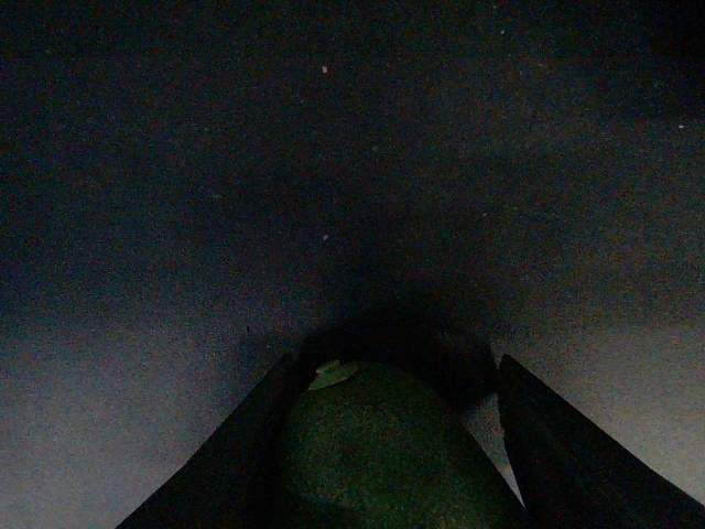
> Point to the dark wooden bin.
No dark wooden bin in view, so I can't say.
> Can you tell how far the spot at pixel (457, 227) is from the camera in cm? Answer in a sentence.
The depth is 10.2 centimetres.
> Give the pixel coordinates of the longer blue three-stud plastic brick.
No longer blue three-stud plastic brick in view, so I can't say.
> Find the dark green avocado and give the pixel.
(375, 452)
